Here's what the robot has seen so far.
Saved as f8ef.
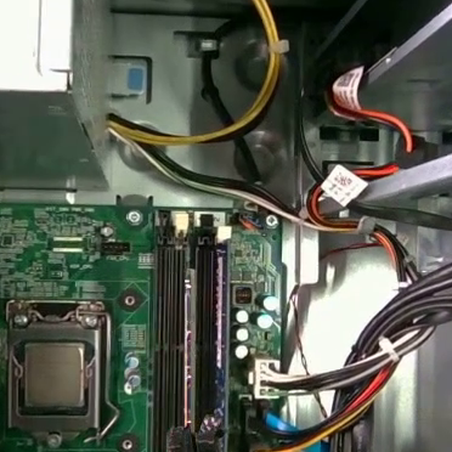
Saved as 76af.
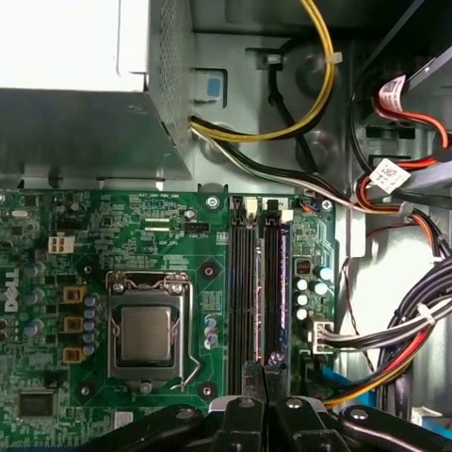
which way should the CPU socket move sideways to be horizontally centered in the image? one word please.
right
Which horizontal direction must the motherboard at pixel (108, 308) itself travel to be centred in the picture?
right
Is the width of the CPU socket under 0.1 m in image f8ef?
yep
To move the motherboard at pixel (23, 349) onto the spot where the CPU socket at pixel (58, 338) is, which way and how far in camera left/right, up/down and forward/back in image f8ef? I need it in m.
right by 0.018 m, up by 0.006 m, forward by 0.000 m
